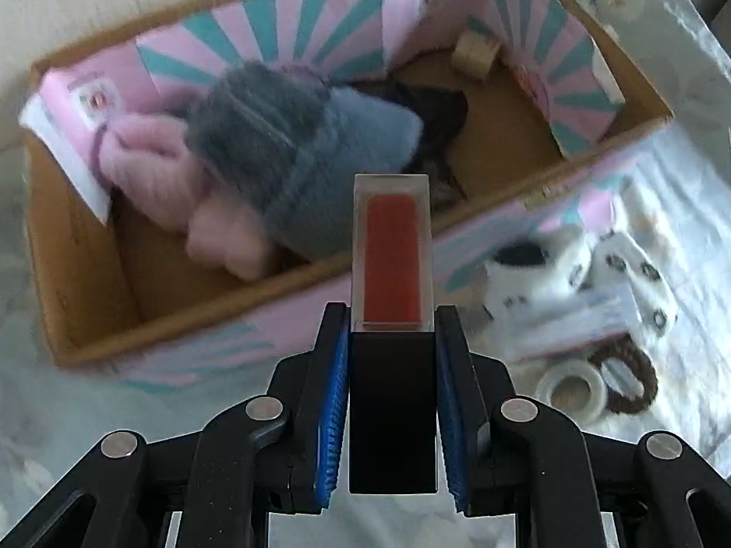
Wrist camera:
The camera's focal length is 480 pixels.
Is the black-and-red stamp box at column 392, row 267 to the left or right of the tape roll at column 571, row 388 in the image?
[1] right
[2] left
=> [2]
With the wrist camera held in place, toward which side should the open cardboard box at column 96, row 283 be moved to centre it horizontally in the image?
[1] right
[2] left
=> [1]
Measured from the camera, is the black-and-red stamp box at column 392, row 267 farther or closer than the open cardboard box at column 96, row 283?
[1] farther
[2] closer
=> [2]
Compared with the black-and-red stamp box at column 392, row 267, is the small roll at column 475, row 57 closer to the camera or farther from it?
[1] closer
[2] farther
=> [2]
Is the width of the black-and-red stamp box at column 392, row 267 shorter than 3 cm?
[1] No
[2] Yes
=> [2]
Horizontal direction for moving the open cardboard box at column 96, row 283 to the small roll at column 475, row 57? (left/right)
[1] left
[2] right
=> [2]
